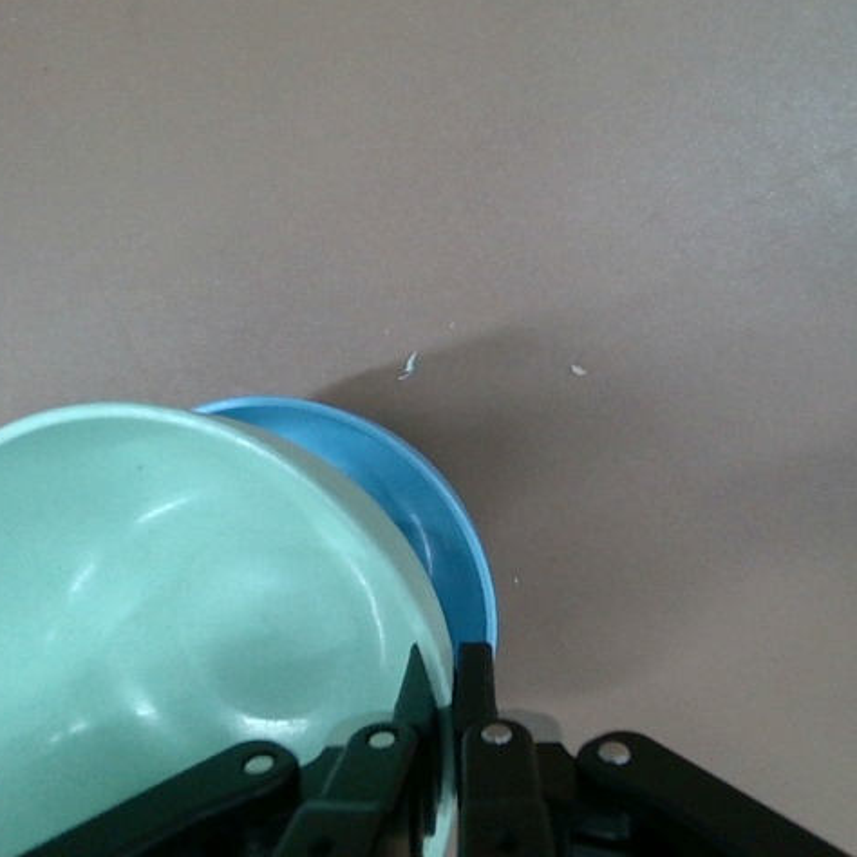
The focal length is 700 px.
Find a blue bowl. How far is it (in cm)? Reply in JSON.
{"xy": [396, 476], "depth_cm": 22.4}
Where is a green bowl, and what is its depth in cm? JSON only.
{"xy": [156, 586], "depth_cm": 18.0}
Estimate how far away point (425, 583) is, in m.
0.151
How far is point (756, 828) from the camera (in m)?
0.092
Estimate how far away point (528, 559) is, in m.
0.256
